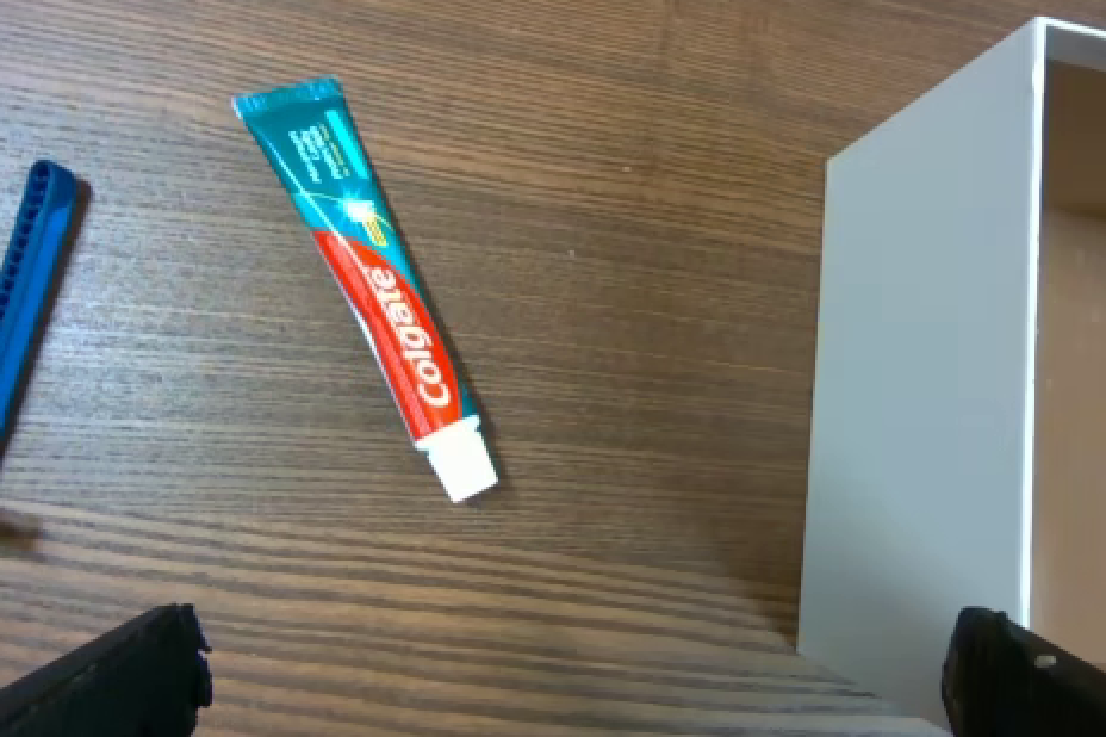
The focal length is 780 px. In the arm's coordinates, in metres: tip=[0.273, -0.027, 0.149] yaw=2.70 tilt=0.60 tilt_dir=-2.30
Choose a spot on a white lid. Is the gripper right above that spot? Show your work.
White lid: at (458, 444)
Where the gripper would land: (475, 530)
Gap right in the image ≈ -0.007 m
Gap up in the image ≈ 0.027 m
Image right, in the arm's axes = (cos(yaw), sin(yaw)) = (cos(2.70), sin(2.70)) = (-0.904, 0.427)
Image up, in the arm's axes = (-sin(yaw), cos(yaw)) = (-0.427, -0.904)
Move = gap right × image right + gap up × image up = -0.007 × (-0.904, 0.427) + 0.027 × (-0.427, -0.904) = (-0.005, -0.027) m
Target = tip + move = (0.273, -0.027) + (-0.005, -0.027) = (0.268, -0.054) m
Length of the move = √((-0.005)² + (-0.027)²) = 0.027 m
Lined up (within 0.02 m)? 0.027 ≥ 0.02, so no
